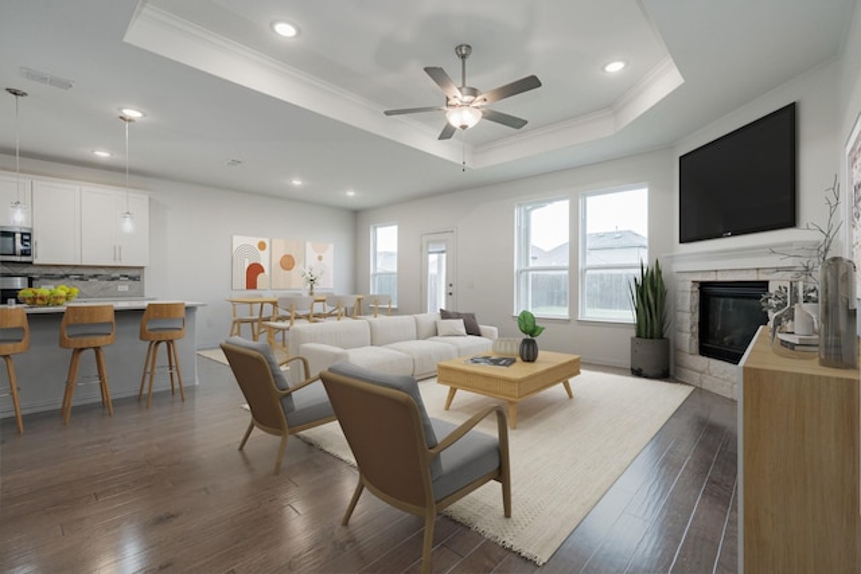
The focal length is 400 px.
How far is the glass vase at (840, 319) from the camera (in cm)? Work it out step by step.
Opposite edges: (838, 256), (838, 368)
Actual span ≈ 37.7 cm
Span in the image = 368 − 256 = 112 px
Depth = focal length × actual span / span in the image = 400 × 37.7 / 112 = 134.6 cm
